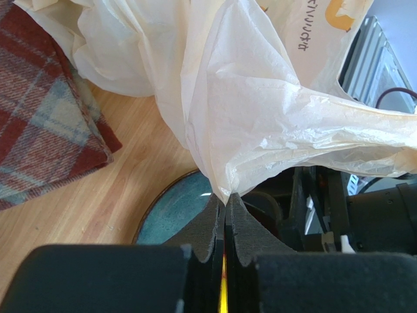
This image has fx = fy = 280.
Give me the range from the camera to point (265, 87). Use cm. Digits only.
12.4
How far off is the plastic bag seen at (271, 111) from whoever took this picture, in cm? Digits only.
12.6
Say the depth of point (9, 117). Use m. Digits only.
0.218
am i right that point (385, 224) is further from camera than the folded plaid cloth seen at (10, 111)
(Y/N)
N
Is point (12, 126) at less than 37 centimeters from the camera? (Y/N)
Y
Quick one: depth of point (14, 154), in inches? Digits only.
8.6
